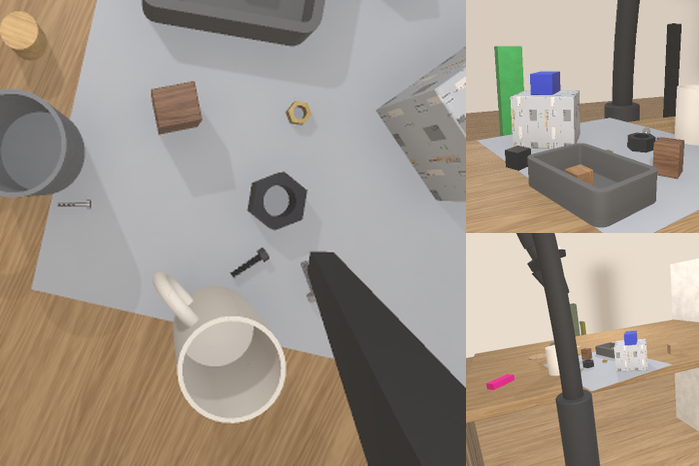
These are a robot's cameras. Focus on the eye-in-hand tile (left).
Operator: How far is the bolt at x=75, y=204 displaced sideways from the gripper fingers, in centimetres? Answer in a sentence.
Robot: The lateral offset of the bolt at x=75, y=204 from the gripper fingertips is 6.5cm left.
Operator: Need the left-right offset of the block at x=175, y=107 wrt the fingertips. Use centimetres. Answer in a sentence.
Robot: The sideways correction needed to align the end effector with the block at x=175, y=107 is 1.1cm right.
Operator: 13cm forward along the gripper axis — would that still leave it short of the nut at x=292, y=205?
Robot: Yes
